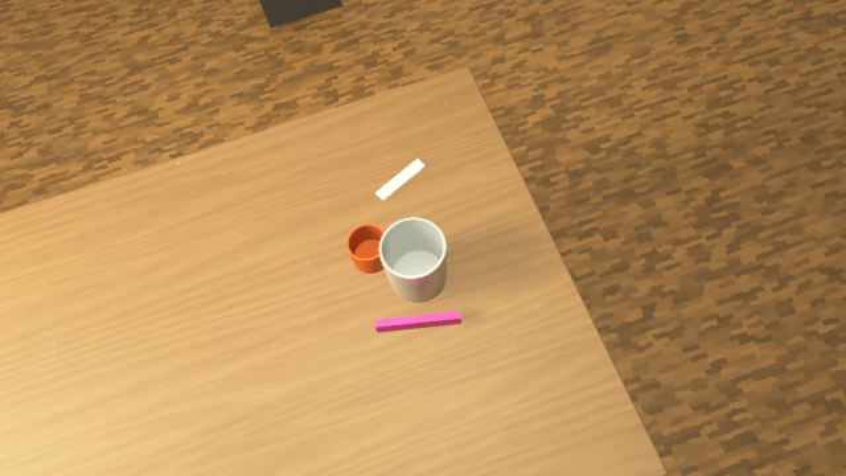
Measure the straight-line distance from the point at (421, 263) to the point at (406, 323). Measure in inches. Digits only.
3.1
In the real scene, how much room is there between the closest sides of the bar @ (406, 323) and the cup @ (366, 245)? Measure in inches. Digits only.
2.6
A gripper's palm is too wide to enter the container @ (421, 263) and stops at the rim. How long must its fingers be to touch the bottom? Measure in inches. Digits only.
2.9
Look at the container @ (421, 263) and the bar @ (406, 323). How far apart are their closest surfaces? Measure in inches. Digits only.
0.8
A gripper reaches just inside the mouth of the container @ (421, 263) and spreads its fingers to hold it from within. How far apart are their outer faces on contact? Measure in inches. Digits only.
2.6
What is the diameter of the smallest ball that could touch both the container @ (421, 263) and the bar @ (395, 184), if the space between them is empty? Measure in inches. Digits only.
3.2
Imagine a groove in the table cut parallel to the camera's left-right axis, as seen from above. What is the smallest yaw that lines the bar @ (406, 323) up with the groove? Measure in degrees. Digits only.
5
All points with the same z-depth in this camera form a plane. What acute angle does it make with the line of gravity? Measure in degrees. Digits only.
63
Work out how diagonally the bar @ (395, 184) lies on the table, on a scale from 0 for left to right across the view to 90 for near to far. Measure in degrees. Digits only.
42
